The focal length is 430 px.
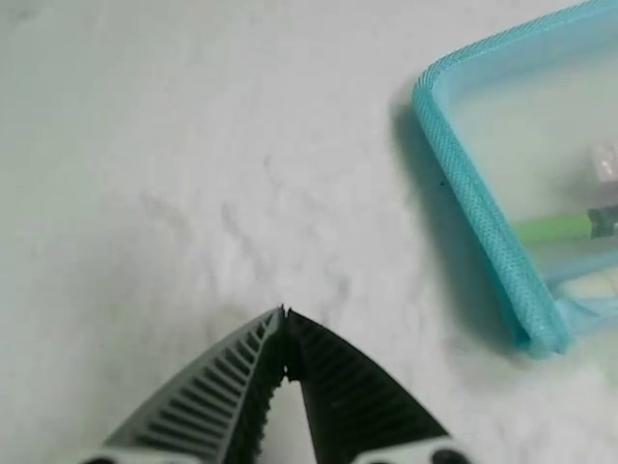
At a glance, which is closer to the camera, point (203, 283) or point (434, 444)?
point (434, 444)

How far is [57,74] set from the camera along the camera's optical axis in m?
0.245

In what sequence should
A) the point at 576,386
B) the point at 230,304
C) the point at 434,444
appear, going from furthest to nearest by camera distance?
1. the point at 230,304
2. the point at 576,386
3. the point at 434,444

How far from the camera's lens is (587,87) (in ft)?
0.534

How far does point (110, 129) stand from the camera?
216 mm

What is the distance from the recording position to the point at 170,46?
0.758 feet

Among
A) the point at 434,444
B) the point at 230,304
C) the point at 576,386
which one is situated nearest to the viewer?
the point at 434,444

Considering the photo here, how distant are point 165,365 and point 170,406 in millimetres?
74

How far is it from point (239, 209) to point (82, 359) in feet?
0.271

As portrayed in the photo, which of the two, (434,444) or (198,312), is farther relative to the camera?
(198,312)

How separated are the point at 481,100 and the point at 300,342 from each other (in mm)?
121

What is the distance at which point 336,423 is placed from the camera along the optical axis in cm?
8.8

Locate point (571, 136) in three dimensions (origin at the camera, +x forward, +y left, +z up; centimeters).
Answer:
(15.7, -9.4, 3.5)

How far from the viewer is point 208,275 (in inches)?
6.65

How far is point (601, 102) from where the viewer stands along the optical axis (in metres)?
0.159

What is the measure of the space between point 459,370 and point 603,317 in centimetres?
4.2

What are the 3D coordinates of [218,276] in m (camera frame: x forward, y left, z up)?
(0.168, 0.035, -0.016)

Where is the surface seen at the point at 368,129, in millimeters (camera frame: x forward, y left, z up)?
(179, -25, 43)

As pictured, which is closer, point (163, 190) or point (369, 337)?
point (369, 337)

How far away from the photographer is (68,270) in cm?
18.6

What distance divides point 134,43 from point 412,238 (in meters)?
0.189

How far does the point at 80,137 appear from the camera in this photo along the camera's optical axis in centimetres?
21.8

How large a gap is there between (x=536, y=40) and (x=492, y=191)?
0.062 meters
